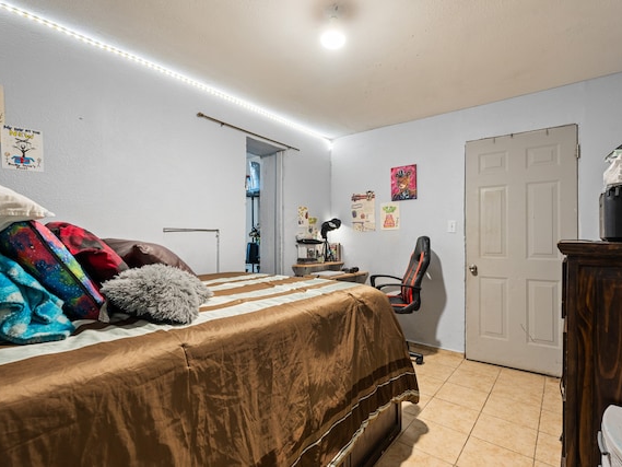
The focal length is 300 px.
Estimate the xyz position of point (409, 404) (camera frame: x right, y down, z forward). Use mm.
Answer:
(730, 1258, 2223)

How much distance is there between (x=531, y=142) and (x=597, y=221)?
85 centimetres

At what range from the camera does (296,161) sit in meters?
3.66

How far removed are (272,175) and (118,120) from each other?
1684 millimetres

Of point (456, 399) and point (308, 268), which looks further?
point (308, 268)

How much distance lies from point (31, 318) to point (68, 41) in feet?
6.54

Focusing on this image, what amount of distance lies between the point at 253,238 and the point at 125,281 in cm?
367

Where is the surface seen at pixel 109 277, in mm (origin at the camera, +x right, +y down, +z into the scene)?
(-761, 166, 1180)

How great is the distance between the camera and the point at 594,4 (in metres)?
1.65

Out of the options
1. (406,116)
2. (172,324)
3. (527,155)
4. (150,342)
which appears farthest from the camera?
(406,116)

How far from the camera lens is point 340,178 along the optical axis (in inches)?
158

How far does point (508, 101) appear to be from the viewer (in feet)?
9.31

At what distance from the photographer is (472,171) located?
299 cm

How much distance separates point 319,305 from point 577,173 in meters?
2.63

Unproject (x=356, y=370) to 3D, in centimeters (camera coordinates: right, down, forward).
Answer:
(22, 66, 147)

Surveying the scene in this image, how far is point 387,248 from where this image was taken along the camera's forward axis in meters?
3.59

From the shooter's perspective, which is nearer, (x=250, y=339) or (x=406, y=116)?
(x=250, y=339)

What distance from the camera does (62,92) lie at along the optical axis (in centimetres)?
197

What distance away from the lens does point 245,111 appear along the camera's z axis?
3.08 meters

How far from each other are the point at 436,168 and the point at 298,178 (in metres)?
1.56

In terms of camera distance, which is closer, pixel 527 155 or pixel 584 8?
pixel 584 8

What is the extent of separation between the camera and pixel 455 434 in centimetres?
184

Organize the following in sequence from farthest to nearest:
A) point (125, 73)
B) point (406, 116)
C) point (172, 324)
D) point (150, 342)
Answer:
1. point (406, 116)
2. point (125, 73)
3. point (172, 324)
4. point (150, 342)
